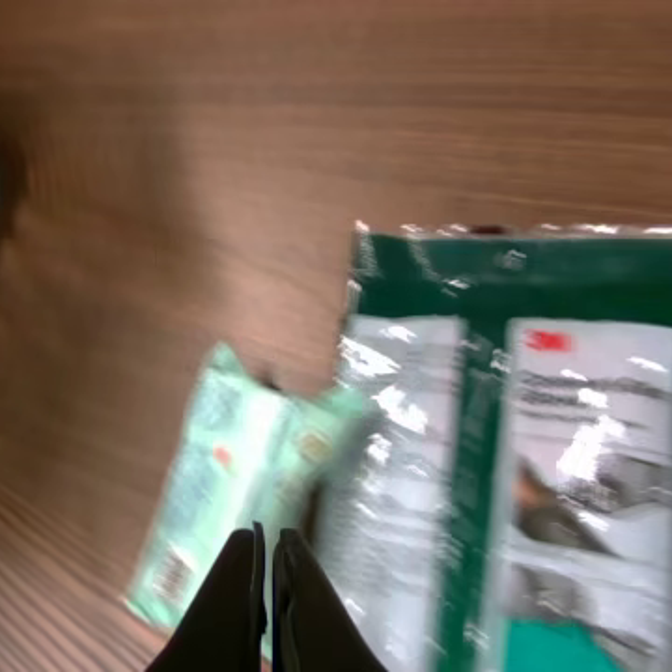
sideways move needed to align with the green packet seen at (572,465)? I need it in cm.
11.4 cm right
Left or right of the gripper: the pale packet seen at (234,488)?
Left
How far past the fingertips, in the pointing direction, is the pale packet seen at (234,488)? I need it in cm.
12.7 cm
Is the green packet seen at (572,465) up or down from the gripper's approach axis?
Down
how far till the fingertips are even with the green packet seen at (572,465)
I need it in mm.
114 mm
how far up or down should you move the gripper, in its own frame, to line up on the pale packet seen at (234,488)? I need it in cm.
8.8 cm down
